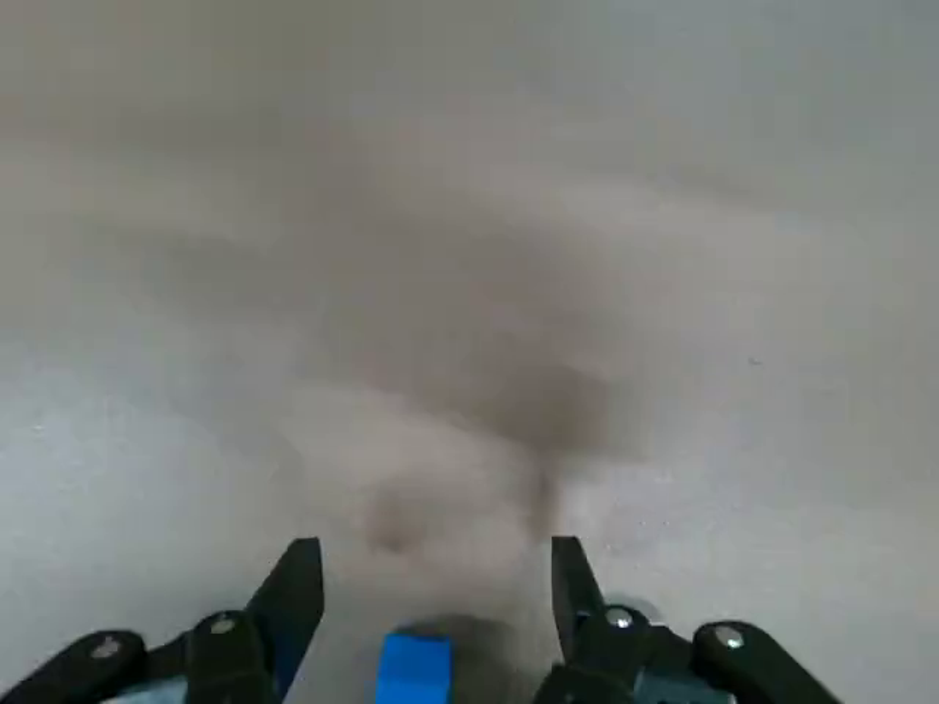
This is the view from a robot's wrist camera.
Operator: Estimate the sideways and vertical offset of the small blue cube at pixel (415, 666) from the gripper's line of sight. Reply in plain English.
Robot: 7 mm left and 31 mm down in the end effector's frame.
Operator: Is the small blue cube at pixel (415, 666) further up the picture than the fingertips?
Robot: No.
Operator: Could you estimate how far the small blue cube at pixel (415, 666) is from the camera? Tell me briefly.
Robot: 156 mm from the camera.
